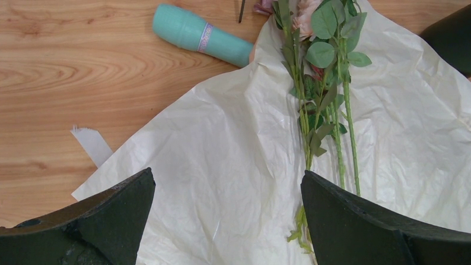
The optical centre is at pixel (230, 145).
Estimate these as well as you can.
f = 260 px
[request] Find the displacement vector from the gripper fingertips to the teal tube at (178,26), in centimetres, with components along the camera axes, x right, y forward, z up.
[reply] -6.0, 15.6, 15.9
